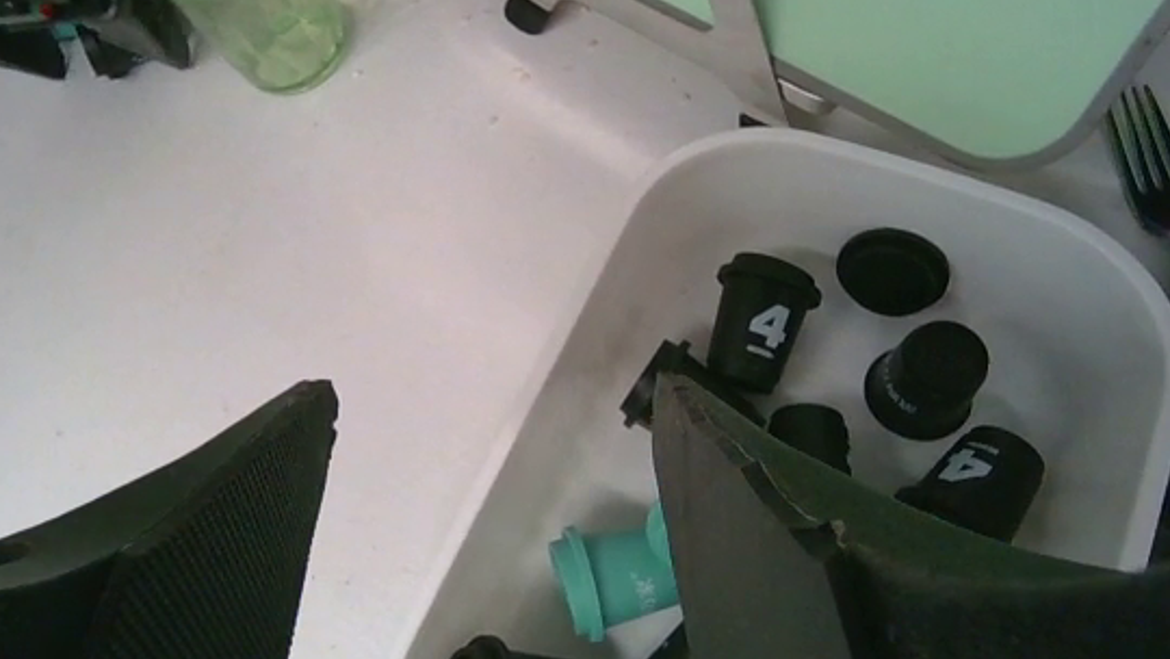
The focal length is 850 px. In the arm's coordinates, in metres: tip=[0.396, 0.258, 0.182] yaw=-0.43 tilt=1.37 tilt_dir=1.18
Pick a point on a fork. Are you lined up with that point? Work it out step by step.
Fork: at (1138, 131)
Where the gripper would land, going straight down: (565, 557)
Error right in the image ≈ 0.217 m
Error up in the image ≈ 0.146 m
Image right, in the arm's axes = (cos(yaw), sin(yaw)) = (cos(-0.43), sin(-0.43)) = (0.909, -0.417)
Image up, in the arm's axes = (-sin(yaw), cos(yaw)) = (0.417, 0.909)
Move = error right · image right + error up · image up = 0.217 · (0.909, -0.417) + 0.146 · (0.417, 0.909) = (0.258, 0.042) m
New position = tip + move = (0.396, 0.258) + (0.258, 0.042) = (0.654, 0.300) m
Distance to move = √(0.258² + 0.042²) = 0.261 m
Lined up (within 0.02 m)? 0.261 ≥ 0.02, so no
